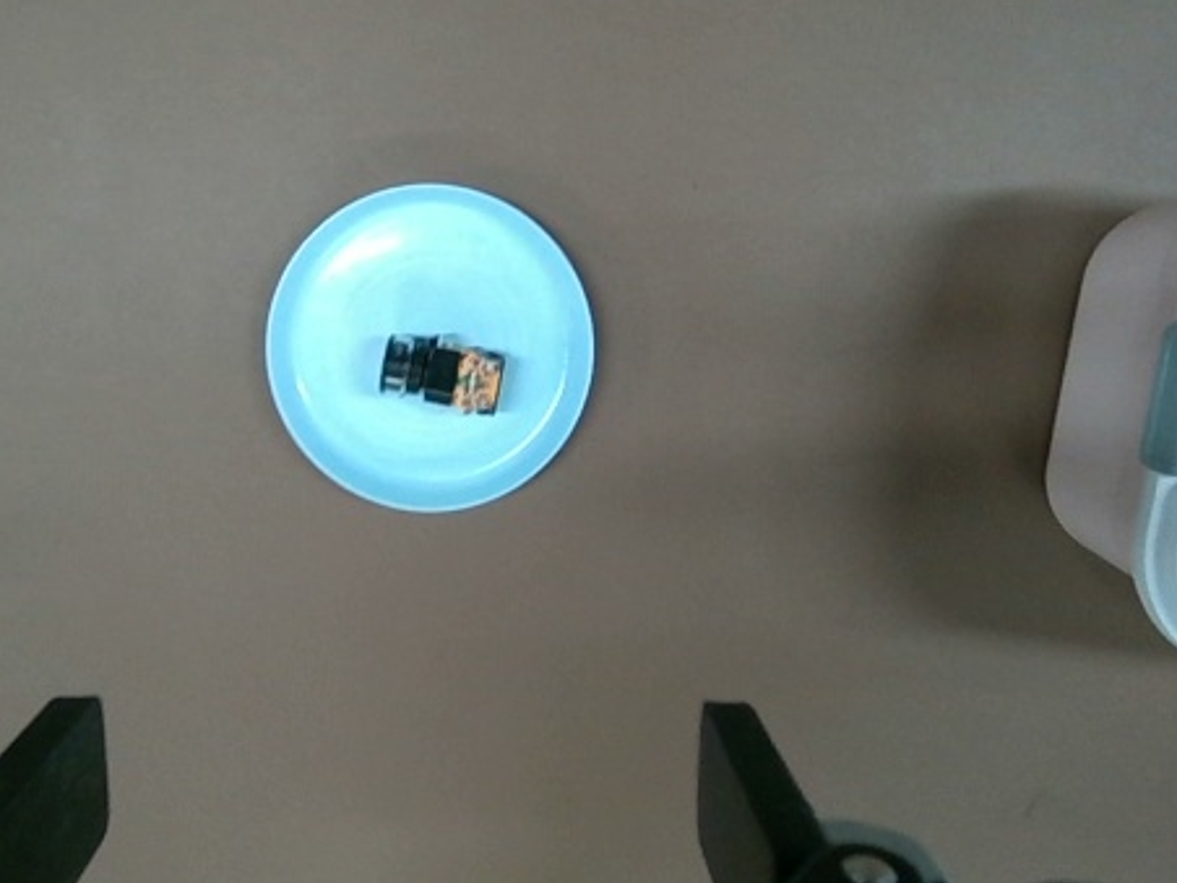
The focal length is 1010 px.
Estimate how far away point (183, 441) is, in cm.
60.3
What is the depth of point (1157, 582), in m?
0.435
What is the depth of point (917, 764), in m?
0.603
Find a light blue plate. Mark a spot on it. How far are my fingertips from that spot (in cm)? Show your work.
Where the fingertips would meet: pixel (403, 757), depth ≈ 16.4 cm
Light blue plate: pixel (415, 259), depth ≈ 57.5 cm
Ahead = object depth - fingertip depth = 57.5 - 16.4 = 41.1 cm
Right of the fingertips ≈ -1.9 cm
Down from the fingertips ≈ -12.9 cm
Distance = sqrt(ahead^2 + right^2 + down^2) = sqrt(41.1^2 + (-1.9)^2 + (-12.9)^2) = 43.1 cm
